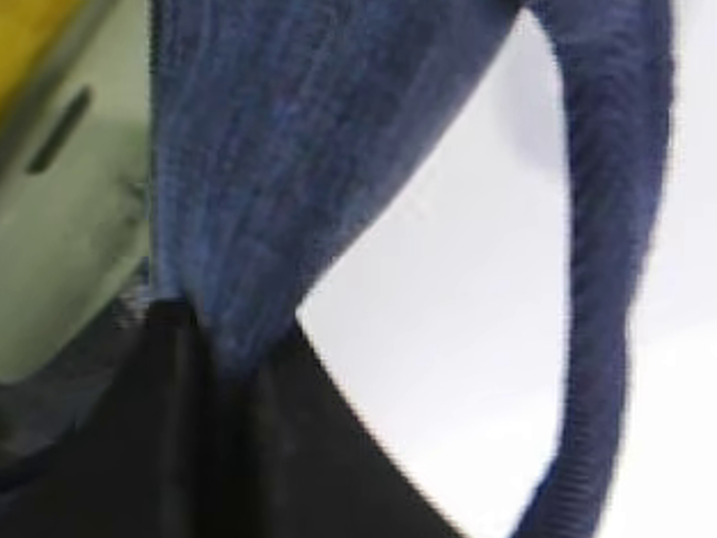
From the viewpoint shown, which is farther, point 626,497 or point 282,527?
point 626,497

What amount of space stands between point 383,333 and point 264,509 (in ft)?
0.789

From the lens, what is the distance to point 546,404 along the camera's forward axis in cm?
32.0

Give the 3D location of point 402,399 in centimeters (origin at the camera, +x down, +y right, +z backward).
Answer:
(3.6, 1.2, -32.5)

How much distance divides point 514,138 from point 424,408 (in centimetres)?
7.9

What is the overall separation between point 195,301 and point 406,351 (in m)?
0.214

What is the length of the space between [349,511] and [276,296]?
35 mm

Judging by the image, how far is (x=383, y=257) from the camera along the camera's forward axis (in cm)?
32.4

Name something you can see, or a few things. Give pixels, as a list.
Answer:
- lunch box [49,207]

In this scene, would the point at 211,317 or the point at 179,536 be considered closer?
the point at 179,536

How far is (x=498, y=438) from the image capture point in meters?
0.322

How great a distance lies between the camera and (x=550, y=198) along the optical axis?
31.6 centimetres

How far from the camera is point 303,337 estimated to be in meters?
0.108

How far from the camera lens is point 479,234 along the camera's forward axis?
0.320 m

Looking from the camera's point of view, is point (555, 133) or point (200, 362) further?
point (555, 133)

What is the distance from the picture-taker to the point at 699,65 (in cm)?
30.9

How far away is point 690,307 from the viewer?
0.314 meters

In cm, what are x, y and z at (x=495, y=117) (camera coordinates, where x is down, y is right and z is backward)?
(-4.2, 3.8, -31.7)
